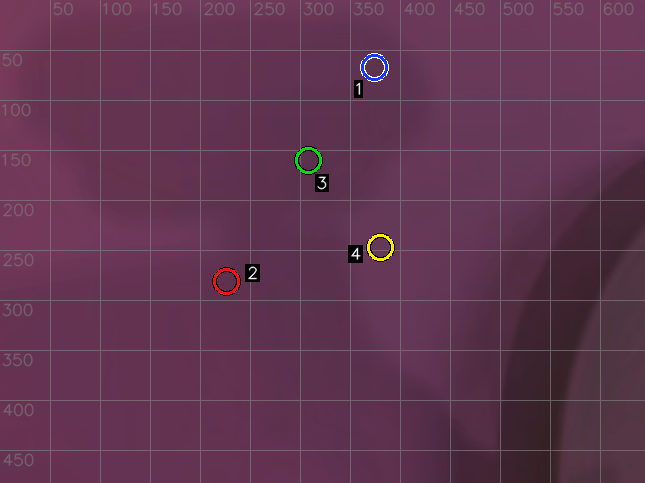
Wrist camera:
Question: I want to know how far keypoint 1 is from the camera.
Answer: 22.0 centimetres

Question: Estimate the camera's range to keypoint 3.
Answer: 21.5 centimetres

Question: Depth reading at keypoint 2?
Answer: 21.0 centimetres

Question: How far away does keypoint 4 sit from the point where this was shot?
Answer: 21.8 centimetres

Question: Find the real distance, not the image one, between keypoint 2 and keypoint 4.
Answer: 4.1 centimetres

